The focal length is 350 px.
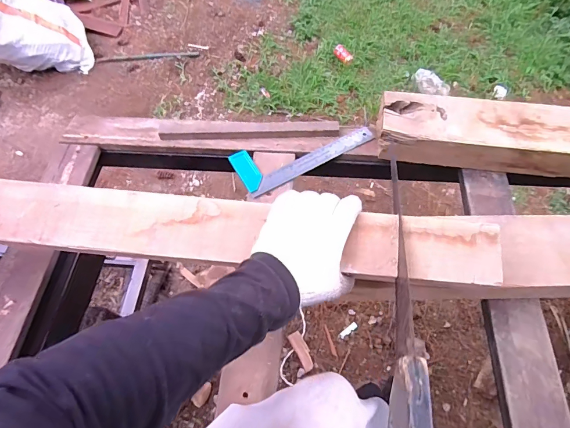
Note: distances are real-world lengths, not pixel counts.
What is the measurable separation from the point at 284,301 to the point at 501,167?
1.940ft

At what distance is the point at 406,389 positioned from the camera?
0.318 metres

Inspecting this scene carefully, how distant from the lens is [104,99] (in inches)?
74.71

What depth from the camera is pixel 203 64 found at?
6.622 ft

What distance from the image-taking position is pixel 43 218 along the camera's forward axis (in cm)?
46.5

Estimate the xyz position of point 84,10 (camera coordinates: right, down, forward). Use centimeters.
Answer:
(-128.7, -131.3, 233.8)

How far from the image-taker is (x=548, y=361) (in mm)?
547

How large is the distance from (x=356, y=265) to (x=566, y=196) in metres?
1.843

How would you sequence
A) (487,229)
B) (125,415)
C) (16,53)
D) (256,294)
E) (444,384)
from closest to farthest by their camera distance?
1. (125,415)
2. (256,294)
3. (487,229)
4. (444,384)
5. (16,53)

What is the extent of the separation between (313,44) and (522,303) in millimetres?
1952

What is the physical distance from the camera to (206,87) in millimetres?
1952

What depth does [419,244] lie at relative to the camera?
0.427 m

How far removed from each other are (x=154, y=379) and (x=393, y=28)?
97.93 inches

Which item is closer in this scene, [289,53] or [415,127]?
[415,127]

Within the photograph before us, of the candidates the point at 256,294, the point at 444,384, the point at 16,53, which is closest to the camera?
the point at 256,294

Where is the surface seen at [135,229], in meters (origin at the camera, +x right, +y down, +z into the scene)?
(-0.186, 0.019, 0.449)

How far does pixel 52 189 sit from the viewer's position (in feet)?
1.545

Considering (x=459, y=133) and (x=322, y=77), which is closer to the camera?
(x=459, y=133)

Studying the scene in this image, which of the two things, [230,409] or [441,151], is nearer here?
[230,409]

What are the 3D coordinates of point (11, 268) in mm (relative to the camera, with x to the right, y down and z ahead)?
(-491, 98, 659)

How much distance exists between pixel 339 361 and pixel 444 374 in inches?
15.45

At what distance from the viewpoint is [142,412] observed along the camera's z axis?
0.932 ft

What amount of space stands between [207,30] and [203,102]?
0.597 metres
